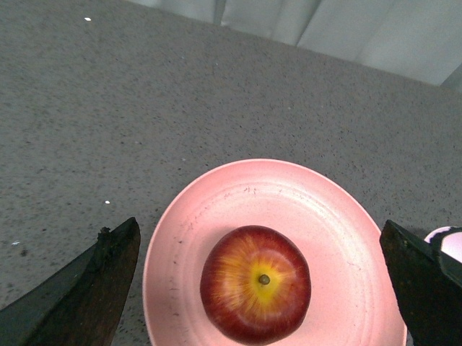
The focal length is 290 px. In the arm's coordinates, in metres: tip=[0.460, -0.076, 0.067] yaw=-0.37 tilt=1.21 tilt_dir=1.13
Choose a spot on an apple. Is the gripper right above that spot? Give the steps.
Apple: pixel (255, 282)
Going straight down, the gripper lands at: (213, 310)
Error right in the picture: about 0.025 m
Error up in the picture: about 0.014 m
Picture right, in the arm's axes = (cos(yaw), sin(yaw)) = (cos(-0.37), sin(-0.37)) = (0.932, -0.362)
Picture up, in the arm's axes = (-sin(yaw), cos(yaw)) = (0.362, 0.932)
Move = error right * picture right + error up * picture up = 0.025 * (0.932, -0.362) + 0.014 * (0.362, 0.932) = (0.028, 0.004) m
Target = tip + move = (0.460, -0.076) + (0.028, 0.004) = (0.488, -0.072) m
Distance to move = sqrt(0.028^2 + 0.004^2) = 0.028 m
Lined up (within 0.02 m)? 0.028 >= 0.02, so no
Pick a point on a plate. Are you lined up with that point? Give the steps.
Plate: pixel (283, 196)
Going straight down, the gripper lands at: (213, 310)
Error right in the picture: about 0.072 m
Error up in the picture: about 0.122 m
Picture right, in the arm's axes = (cos(yaw), sin(yaw)) = (cos(-0.37), sin(-0.37)) = (0.932, -0.362)
Picture up, in the arm's axes = (-sin(yaw), cos(yaw)) = (0.362, 0.932)
Move = error right * picture right + error up * picture up = 0.072 * (0.932, -0.362) + 0.122 * (0.362, 0.932) = (0.111, 0.088) m
Target = tip + move = (0.460, -0.076) + (0.111, 0.088) = (0.571, 0.012) m
Distance to move = sqrt(0.111^2 + 0.088^2) = 0.142 m
Lined up (within 0.02 m)? 0.142 >= 0.02, so no
